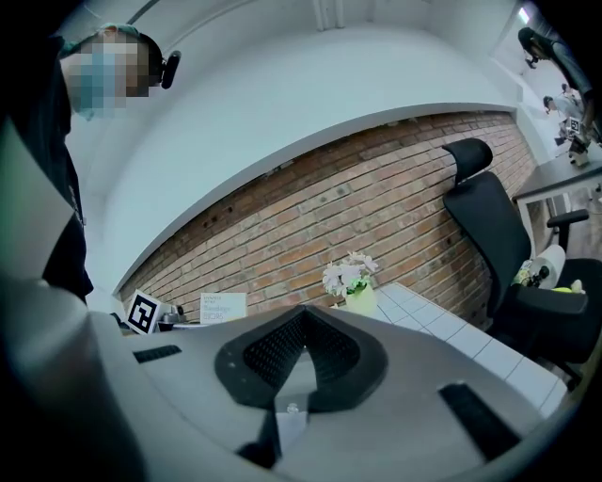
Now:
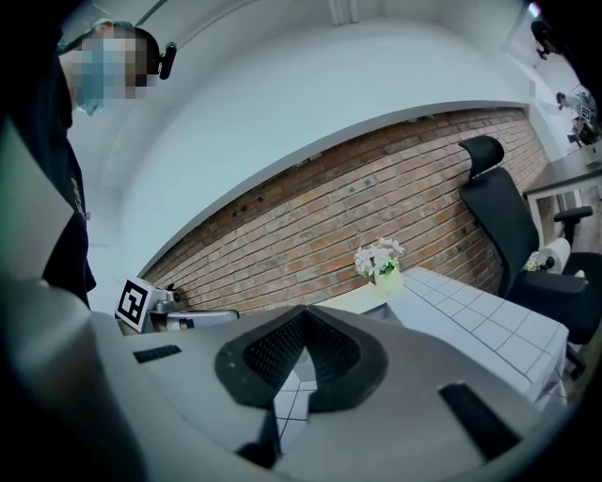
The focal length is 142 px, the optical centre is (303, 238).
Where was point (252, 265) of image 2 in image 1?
[222, 278]
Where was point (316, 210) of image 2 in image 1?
[286, 221]
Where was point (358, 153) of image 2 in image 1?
[332, 160]
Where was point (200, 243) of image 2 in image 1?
[174, 254]
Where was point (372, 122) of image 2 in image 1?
[345, 126]
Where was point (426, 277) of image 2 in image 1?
[403, 296]
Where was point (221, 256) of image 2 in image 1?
[193, 268]
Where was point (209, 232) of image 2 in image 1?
[182, 242]
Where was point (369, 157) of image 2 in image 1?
[343, 164]
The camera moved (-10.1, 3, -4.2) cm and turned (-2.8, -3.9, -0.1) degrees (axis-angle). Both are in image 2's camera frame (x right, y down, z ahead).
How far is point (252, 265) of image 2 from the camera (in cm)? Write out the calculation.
Same point in image 1: (222, 278)
Lens distortion: too large to triangulate
Depth ≈ 77.5 cm
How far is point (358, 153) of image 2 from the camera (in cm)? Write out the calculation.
Same point in image 1: (332, 160)
Lens distortion: too large to triangulate
Depth ≈ 63.0 cm
